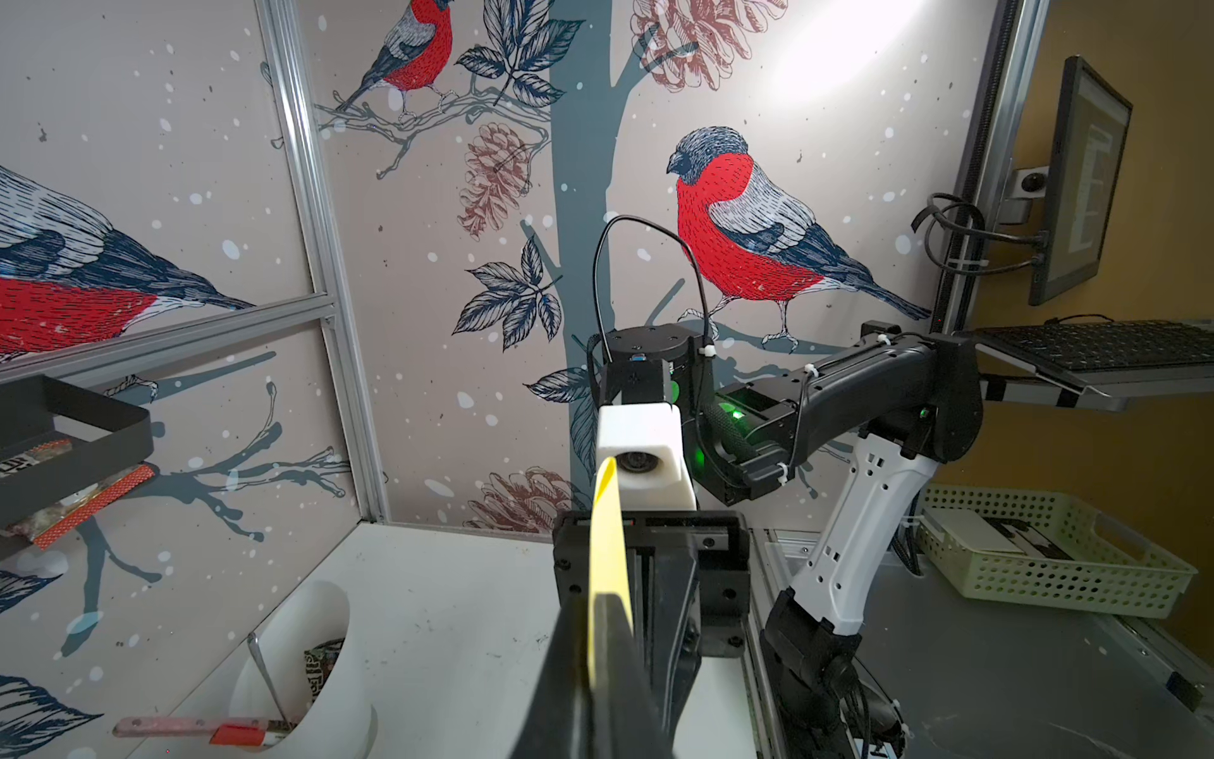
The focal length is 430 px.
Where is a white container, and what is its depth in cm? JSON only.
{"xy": [309, 620], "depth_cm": 47.9}
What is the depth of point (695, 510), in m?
0.23
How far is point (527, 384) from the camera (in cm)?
79.3
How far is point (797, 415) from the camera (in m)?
0.32
